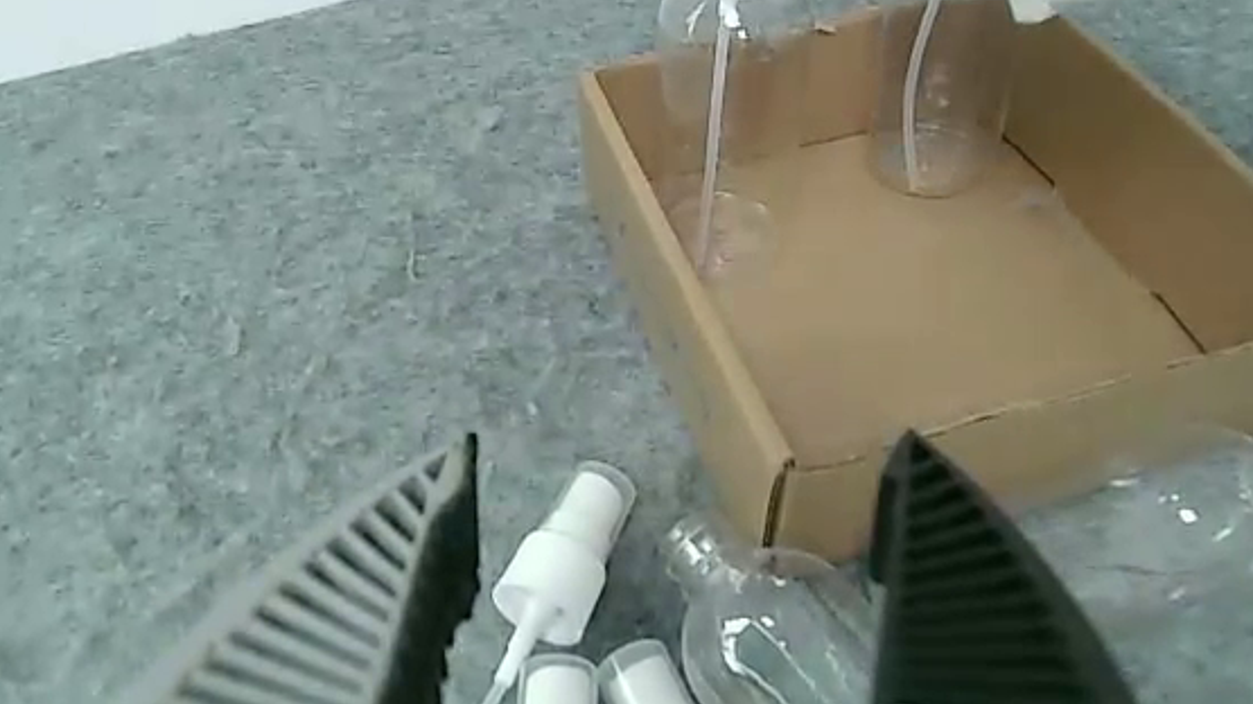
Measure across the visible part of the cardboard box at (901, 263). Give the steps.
Real size ≈ 15.6 cm
Opposite edges: (646, 333), (1247, 169)
Apparent size = sqrt((1247 - 646)^2 + (333 - 169)^2) = 623 px
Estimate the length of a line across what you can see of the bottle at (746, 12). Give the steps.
Real size ≈ 3.9 cm
Opposite edges: (660, 12), (811, 12)
Apparent size = 811 - 660 = 151 px
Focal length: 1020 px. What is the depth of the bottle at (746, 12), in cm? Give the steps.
Distance from the camera = focal length * real size / apparent size = 1020 * 3.9 / 151 = 26.3 cm
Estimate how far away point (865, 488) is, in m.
0.220
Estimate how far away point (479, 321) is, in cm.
28.7
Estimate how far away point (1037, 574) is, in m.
0.098
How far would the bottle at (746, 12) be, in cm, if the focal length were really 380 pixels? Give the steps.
Distance from the camera = focal length * real size / apparent size = 380 * 3.9 / 151 = 9.8 cm
